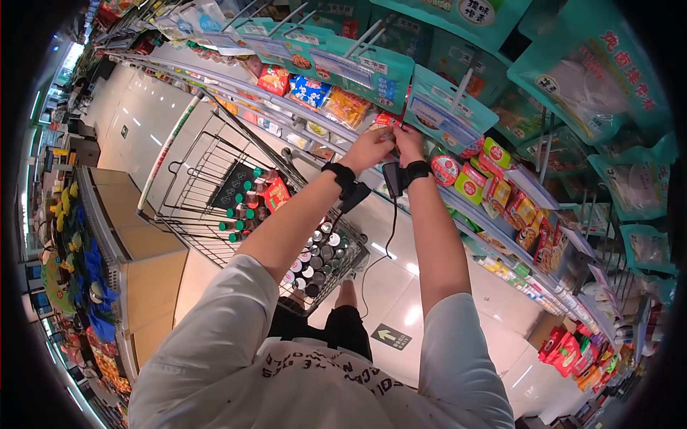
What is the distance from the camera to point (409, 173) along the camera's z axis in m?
0.42

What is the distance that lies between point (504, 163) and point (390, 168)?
0.33 meters

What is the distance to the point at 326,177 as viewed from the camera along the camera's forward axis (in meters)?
0.36

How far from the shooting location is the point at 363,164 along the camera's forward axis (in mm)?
388

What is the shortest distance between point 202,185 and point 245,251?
58.5cm

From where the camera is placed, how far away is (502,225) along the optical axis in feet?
1.69

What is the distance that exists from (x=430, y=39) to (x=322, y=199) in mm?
334

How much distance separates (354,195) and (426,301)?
0.23 meters

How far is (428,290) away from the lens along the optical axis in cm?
32.7

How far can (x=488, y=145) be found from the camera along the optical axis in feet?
1.48

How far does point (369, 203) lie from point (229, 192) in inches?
34.49

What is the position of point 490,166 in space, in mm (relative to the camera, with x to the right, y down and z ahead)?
(343, -116, 445)

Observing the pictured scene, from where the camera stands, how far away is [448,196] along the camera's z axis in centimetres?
53.3

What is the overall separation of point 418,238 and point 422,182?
0.348 ft

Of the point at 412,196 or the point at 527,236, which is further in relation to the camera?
the point at 527,236

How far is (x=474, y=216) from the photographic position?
54.5 centimetres

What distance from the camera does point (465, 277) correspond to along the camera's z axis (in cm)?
31.1

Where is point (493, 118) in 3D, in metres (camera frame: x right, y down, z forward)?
(0.183, -0.120, 0.216)

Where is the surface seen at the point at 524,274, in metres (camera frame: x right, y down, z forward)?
(1.036, 0.356, 0.953)
